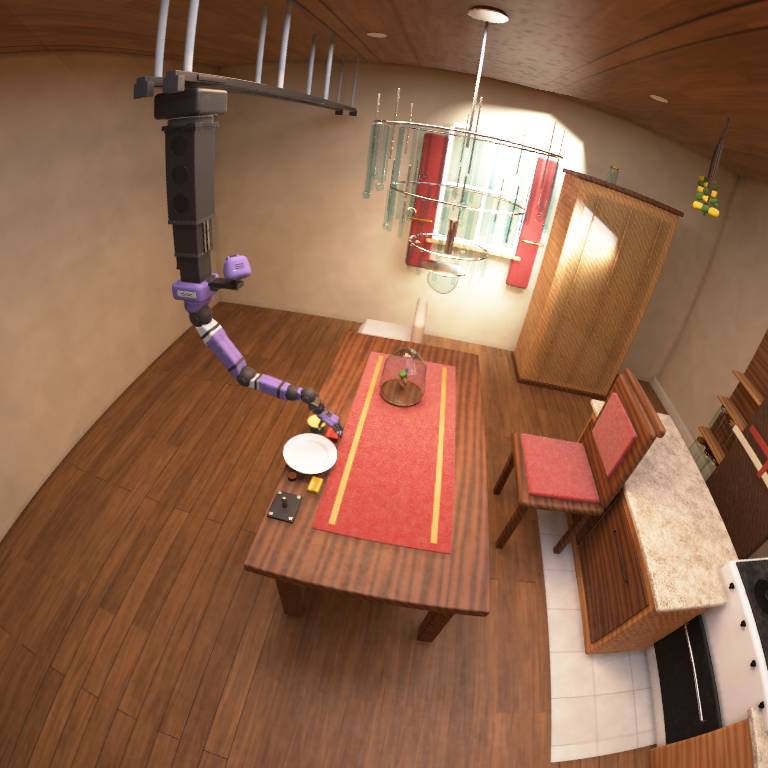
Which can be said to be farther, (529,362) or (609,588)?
(529,362)

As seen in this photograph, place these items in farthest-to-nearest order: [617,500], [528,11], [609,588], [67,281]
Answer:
[67,281] → [617,500] → [609,588] → [528,11]

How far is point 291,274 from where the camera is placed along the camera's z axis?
4477mm

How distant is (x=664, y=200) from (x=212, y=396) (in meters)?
5.077

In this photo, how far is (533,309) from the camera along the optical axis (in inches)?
154.04

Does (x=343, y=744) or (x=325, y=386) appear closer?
(x=343, y=744)

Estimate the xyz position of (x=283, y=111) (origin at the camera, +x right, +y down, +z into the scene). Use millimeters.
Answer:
(-1057, -2866, 3355)

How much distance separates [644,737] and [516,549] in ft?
5.322

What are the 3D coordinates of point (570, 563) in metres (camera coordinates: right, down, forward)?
(1.297, 1.248, 2.328)

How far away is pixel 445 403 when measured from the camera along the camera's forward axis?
2.351 metres

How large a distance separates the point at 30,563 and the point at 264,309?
3.842 metres

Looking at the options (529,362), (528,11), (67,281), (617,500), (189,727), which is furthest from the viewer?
(529,362)

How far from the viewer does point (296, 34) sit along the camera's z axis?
202.2 cm

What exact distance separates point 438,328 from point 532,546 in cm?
283.7

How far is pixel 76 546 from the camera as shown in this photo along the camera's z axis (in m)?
1.903

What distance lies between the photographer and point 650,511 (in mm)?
1766

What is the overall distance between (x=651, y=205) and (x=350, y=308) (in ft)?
11.433

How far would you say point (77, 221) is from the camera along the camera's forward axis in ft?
7.035

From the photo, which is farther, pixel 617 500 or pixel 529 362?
pixel 529 362

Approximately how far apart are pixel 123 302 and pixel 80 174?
4.128 ft

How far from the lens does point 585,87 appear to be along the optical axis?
223.2cm

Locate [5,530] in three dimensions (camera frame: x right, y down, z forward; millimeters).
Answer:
(-2744, 1062, 1759)

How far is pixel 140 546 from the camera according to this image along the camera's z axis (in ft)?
6.723
